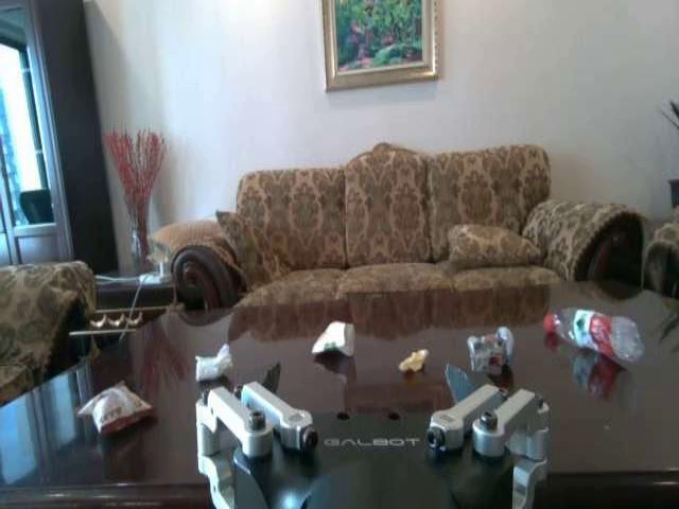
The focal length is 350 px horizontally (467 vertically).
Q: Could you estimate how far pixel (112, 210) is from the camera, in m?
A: 2.77
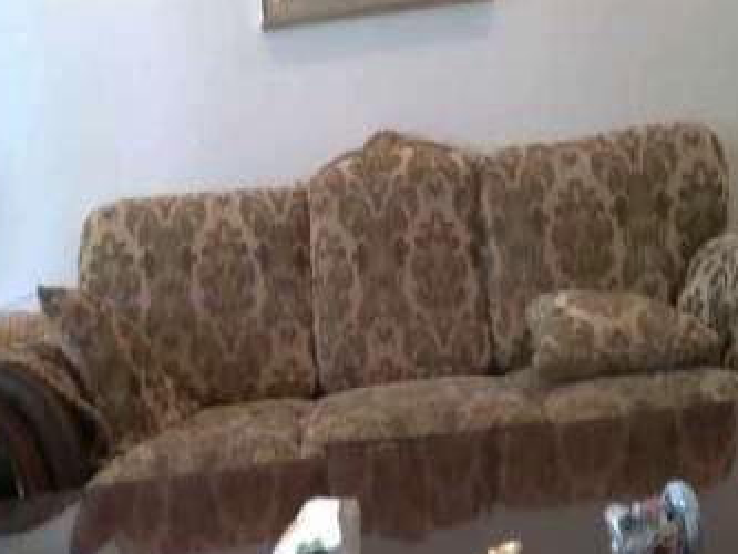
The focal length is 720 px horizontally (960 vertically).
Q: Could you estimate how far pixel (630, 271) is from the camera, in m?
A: 2.22
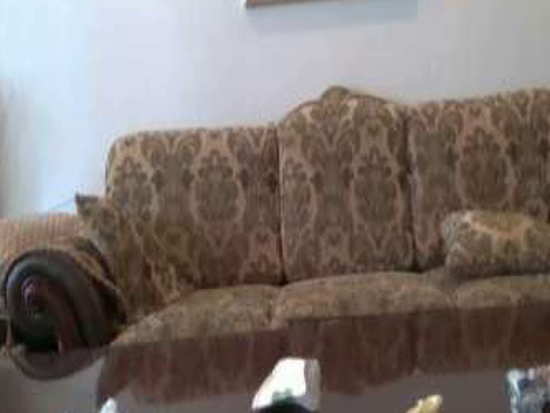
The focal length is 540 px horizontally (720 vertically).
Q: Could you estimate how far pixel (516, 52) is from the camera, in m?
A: 2.48
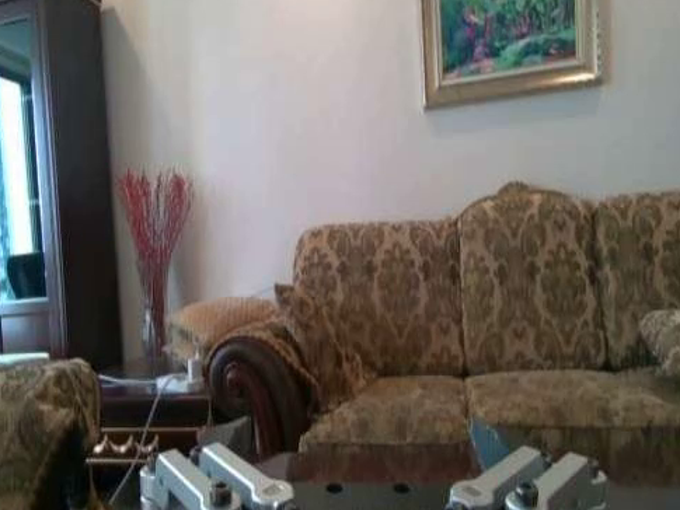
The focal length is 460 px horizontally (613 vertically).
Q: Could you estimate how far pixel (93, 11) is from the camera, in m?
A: 2.60
